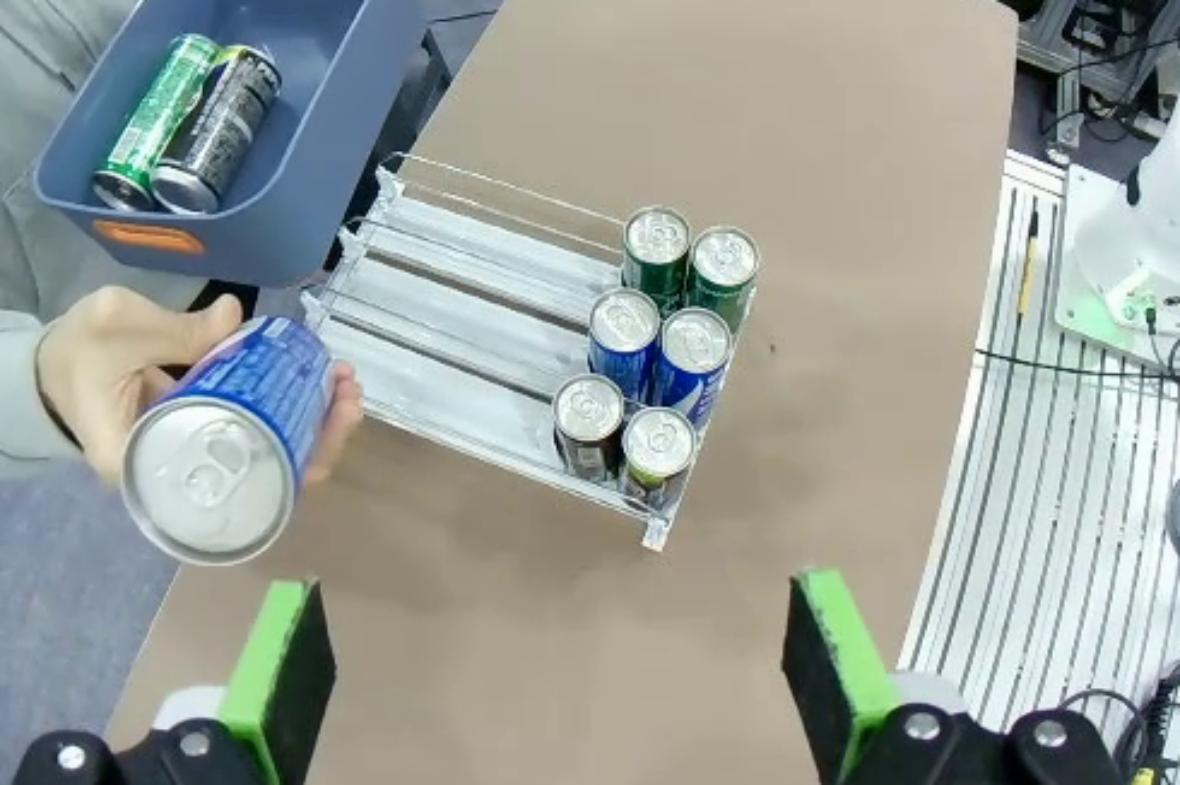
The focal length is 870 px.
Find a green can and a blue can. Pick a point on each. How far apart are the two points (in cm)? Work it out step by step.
Green can: at (726, 256), depth ≈ 64.1 cm
Blue can: at (697, 340), depth ≈ 61.2 cm
Difference across the image ≈ 6.8 cm
Depth difference = 64.1 - 61.2 = 2.9 cm
Straight-line distance = sqrt(difference across the image^2 + depth difference^2) = sqrt(6.8^2 + 2.9^2) = 7.4 cm
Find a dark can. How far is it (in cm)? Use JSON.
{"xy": [201, 160], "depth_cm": 54.4}
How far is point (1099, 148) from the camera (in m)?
1.88
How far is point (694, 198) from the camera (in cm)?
83.2
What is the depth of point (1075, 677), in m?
0.73
